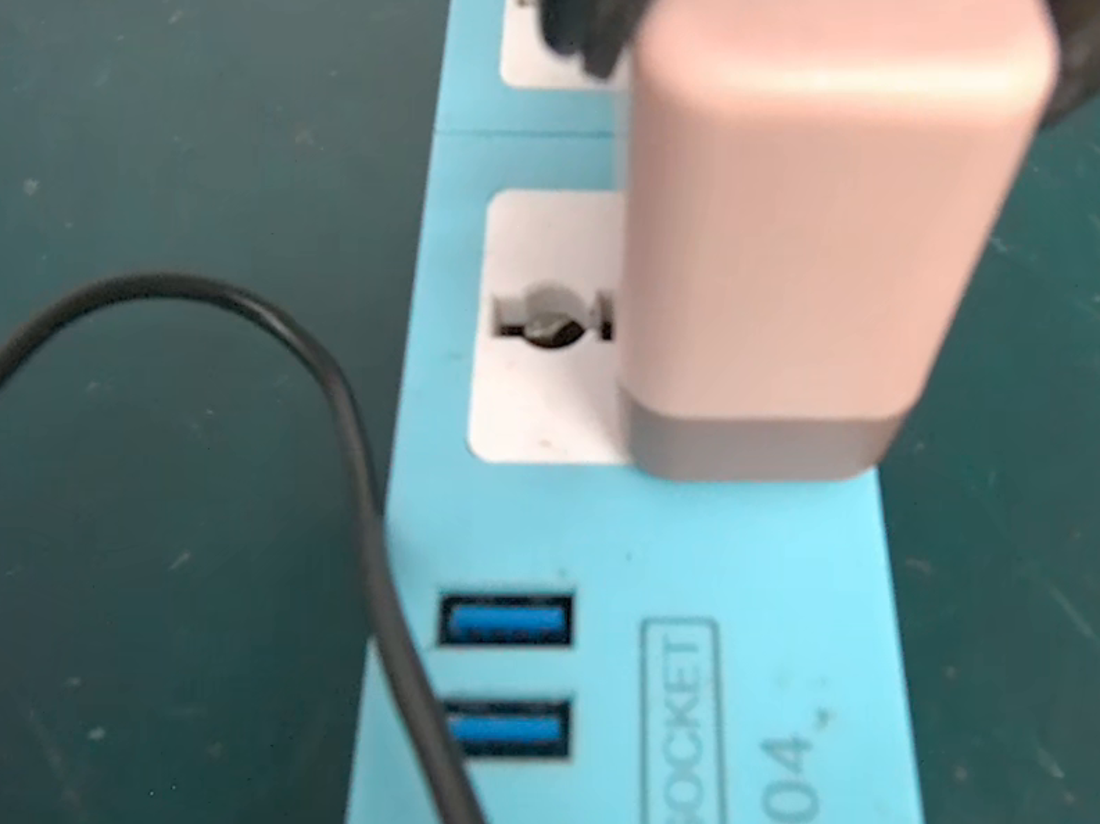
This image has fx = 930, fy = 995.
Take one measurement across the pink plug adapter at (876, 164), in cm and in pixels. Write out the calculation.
Physical size ≈ 2.7 cm
Opposite edges: (624, 154), (1016, 171)
Size in pixels = sqrt((1016 - 624)^2 + (171 - 154)^2) = 392 px
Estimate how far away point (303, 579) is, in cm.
11.1
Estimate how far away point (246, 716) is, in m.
0.104
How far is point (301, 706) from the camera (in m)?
0.105
